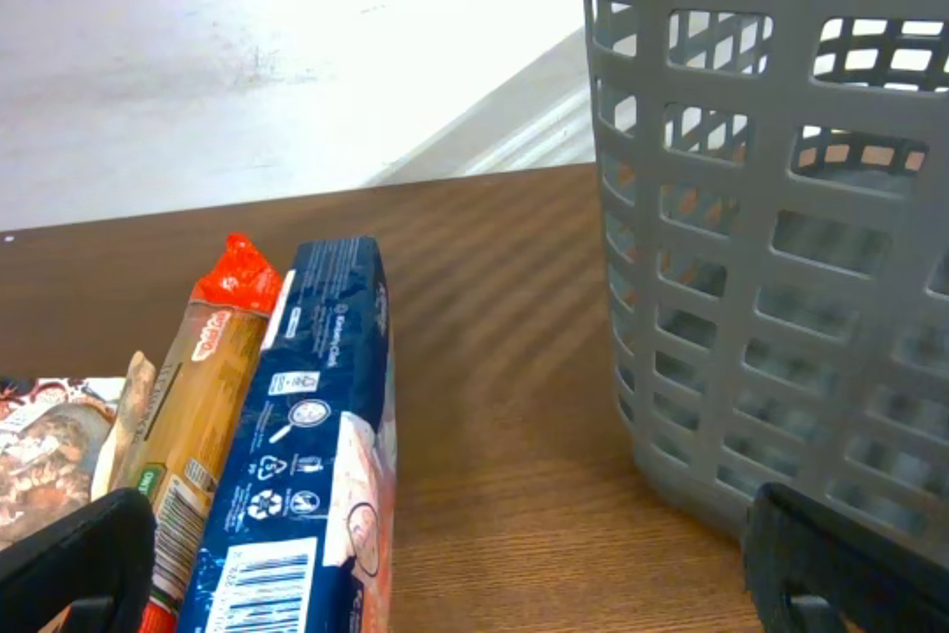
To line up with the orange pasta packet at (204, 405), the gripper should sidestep left.
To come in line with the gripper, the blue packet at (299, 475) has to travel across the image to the right.
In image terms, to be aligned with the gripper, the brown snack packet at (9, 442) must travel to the right.
